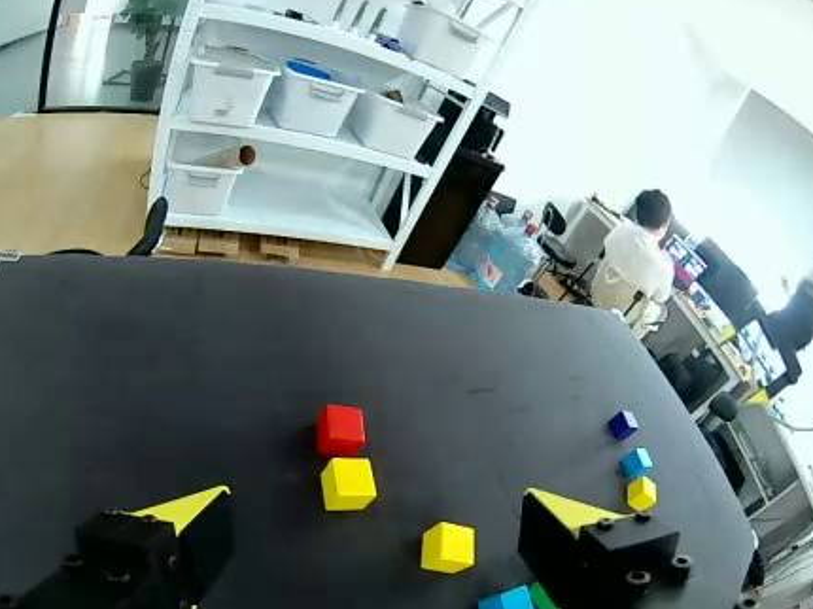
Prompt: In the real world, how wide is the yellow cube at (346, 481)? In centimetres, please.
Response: 3.7 cm

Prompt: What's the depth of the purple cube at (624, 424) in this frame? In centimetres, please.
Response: 48.6 cm

